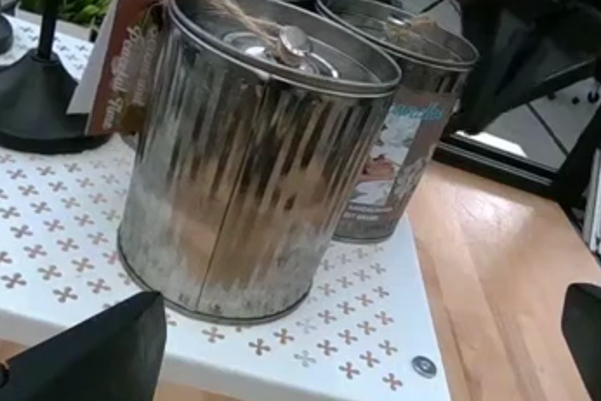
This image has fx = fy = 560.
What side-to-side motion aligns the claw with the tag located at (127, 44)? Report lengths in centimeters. Left: 7.0 centimeters.
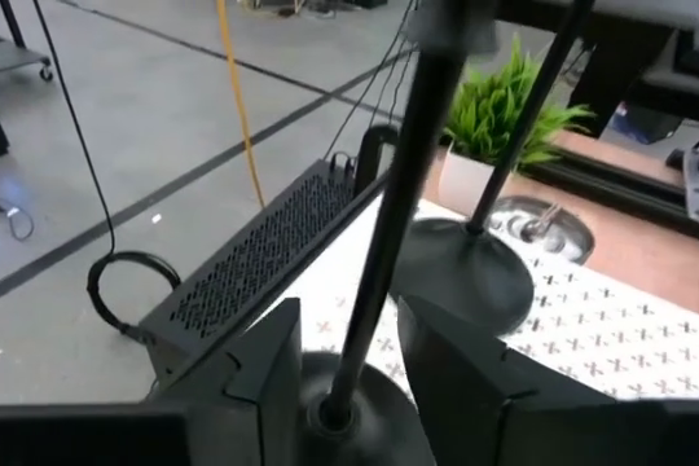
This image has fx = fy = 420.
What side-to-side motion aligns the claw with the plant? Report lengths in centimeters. Right: 15.5 centimeters.
